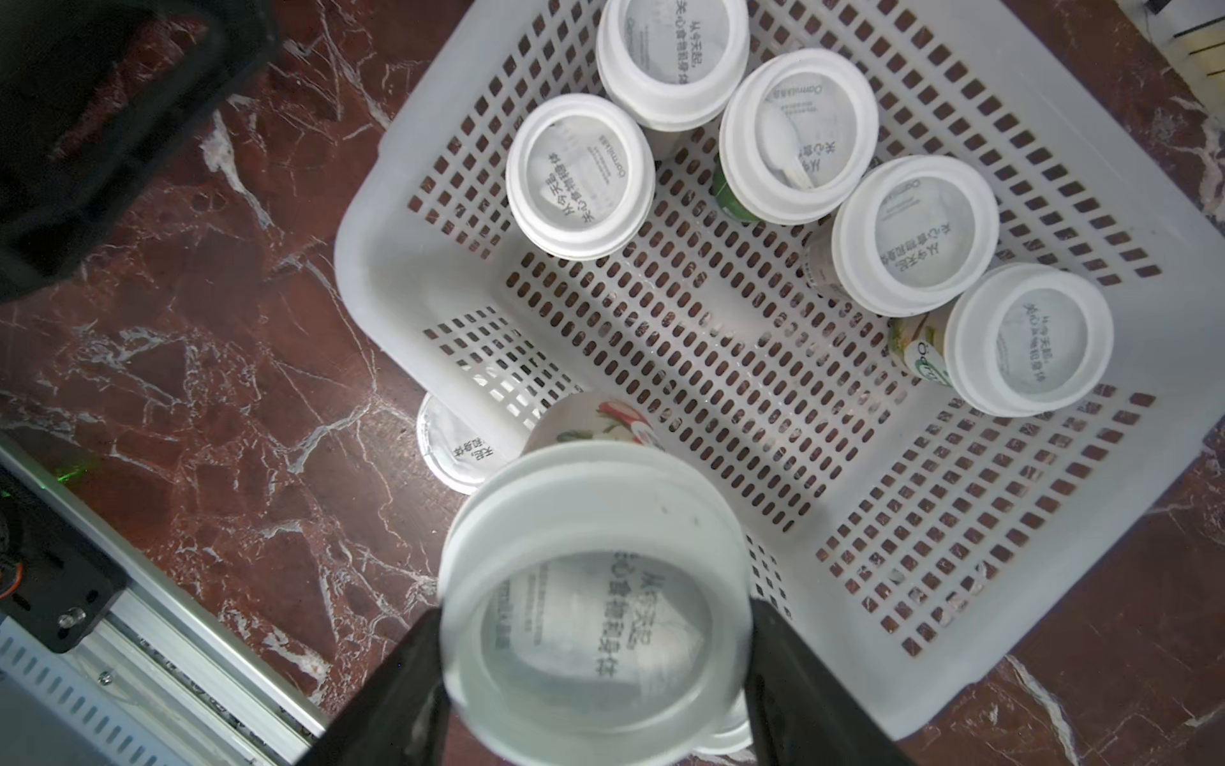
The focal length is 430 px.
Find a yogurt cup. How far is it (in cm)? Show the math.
Position in the image: (596, 638)
Endpoints: (439, 579), (748, 579)
Span in pixels = 748 - 439 = 309 px
Actual span ≈ 6.2 cm
Distance = focal length * actual span / span in pixels = 430 * 6.2 / 309 = 8.6 cm
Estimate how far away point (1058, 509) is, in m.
0.206
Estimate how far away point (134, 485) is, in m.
0.310
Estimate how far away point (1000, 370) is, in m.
0.211
